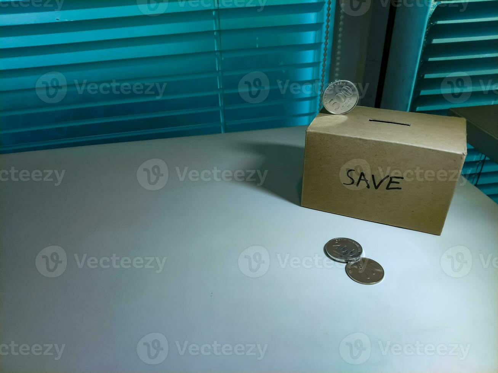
Distance, the brown cardboard box at pixel [385, 166] to the silver coin at pixel [365, 271]?
Answer: approximately 3.1 in
ok so the brown cardboard box at pixel [385, 166] or the silver coin at pixel [365, 271], which is the big one
Answer: the brown cardboard box
How far away does the brown cardboard box at pixel [385, 166] sit from the point where this was shot?
Answer: approximately 16.1 in
